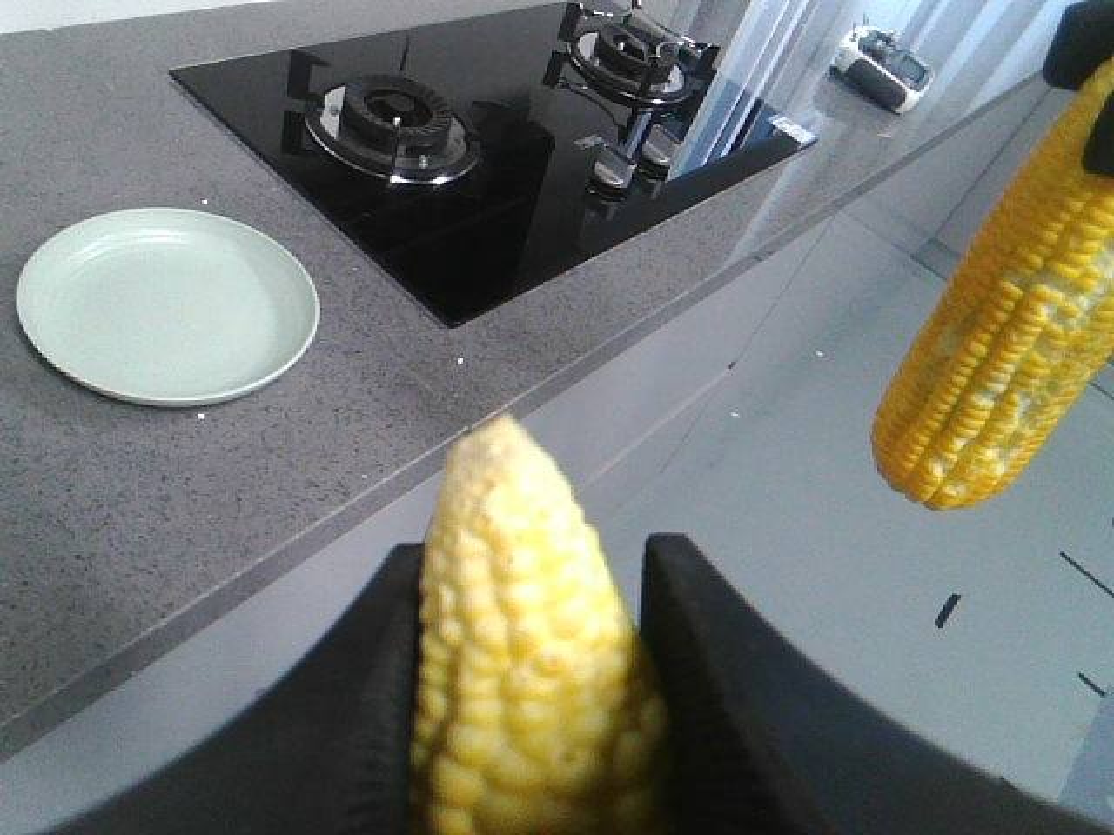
Given that the plate @ (157, 305) won't move, must the cob go left or right to reach it?
left
Does the width of the burner exceed 7 cm? True or false?
true
Image question: is the cob up or down from the plate @ (157, 305)?
down
Tell me which way the burner should move sideways to be centred in the frame.
right
If the plate @ (157, 305) were pushed to the cob, would it move closer to the viewer or farther from the viewer?
closer
